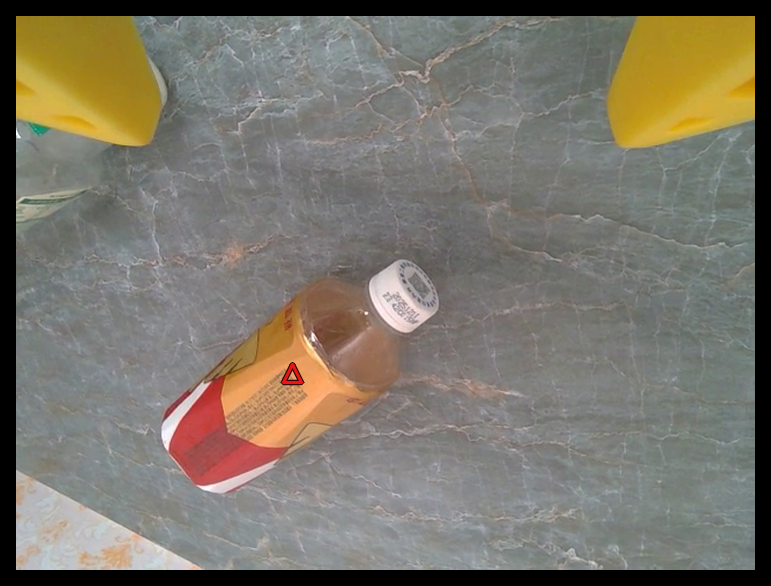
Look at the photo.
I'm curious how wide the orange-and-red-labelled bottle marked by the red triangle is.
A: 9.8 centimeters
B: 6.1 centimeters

B

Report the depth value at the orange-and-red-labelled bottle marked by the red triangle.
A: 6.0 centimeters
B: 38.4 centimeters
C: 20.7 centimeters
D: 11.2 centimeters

C

